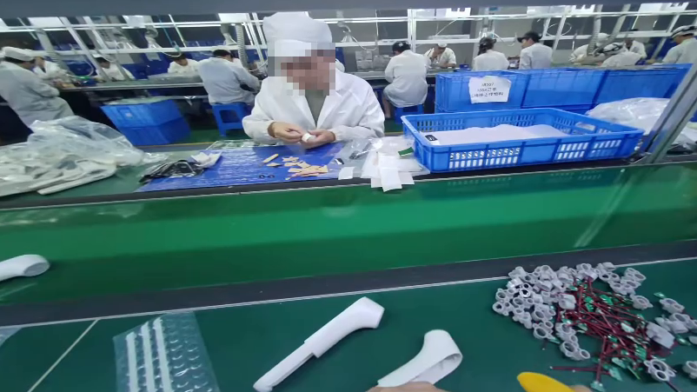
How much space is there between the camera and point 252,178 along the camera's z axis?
74.6cm

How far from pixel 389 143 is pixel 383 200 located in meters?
0.301

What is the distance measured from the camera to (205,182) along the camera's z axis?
76.6 cm

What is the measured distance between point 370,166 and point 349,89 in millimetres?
449

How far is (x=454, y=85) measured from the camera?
1.516 metres

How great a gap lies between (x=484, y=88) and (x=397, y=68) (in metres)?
1.553

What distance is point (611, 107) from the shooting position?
2.206ft

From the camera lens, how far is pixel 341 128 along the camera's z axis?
928mm

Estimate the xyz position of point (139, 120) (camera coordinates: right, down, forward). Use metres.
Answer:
(-2.074, -1.043, 3.038)

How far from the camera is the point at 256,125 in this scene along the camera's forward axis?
3.290 ft

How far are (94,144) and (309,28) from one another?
70.2 centimetres

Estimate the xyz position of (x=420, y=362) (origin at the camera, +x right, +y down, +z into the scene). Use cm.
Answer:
(7.3, 21.3, 27.3)

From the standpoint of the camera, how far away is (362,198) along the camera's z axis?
0.642 m

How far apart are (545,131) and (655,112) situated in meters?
0.296

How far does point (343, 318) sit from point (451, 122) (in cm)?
87.4

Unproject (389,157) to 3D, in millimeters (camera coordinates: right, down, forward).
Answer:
(120, -150, 753)

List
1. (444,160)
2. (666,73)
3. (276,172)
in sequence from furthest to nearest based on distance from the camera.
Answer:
(666,73)
(276,172)
(444,160)

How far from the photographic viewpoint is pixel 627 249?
36.1 cm

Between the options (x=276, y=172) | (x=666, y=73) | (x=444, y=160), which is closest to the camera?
(x=444, y=160)

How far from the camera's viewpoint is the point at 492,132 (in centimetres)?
84.0

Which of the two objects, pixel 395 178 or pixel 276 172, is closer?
pixel 395 178

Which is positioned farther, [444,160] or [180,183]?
[180,183]

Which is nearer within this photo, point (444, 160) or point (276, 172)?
point (444, 160)
